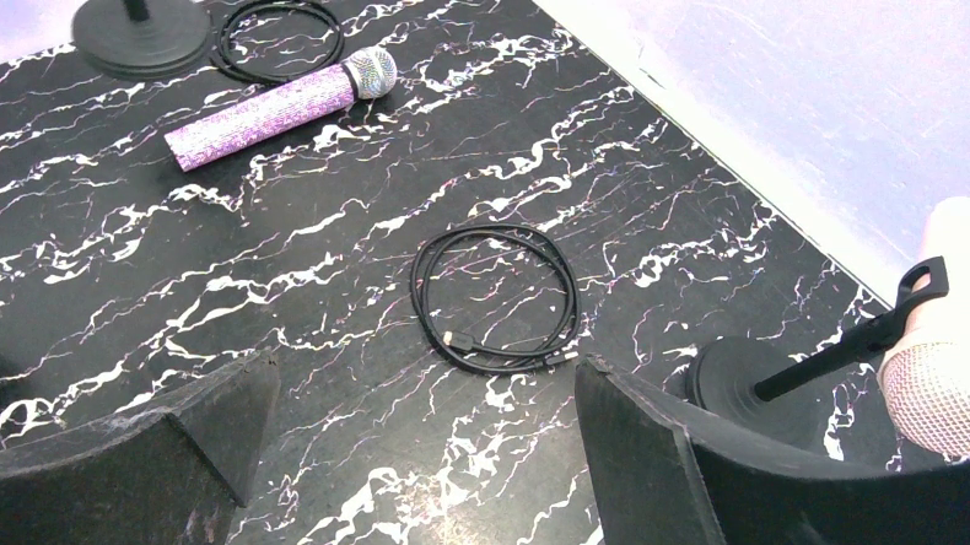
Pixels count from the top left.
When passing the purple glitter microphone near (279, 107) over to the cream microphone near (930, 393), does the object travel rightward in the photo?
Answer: Yes
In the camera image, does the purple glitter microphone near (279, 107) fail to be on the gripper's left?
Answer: No
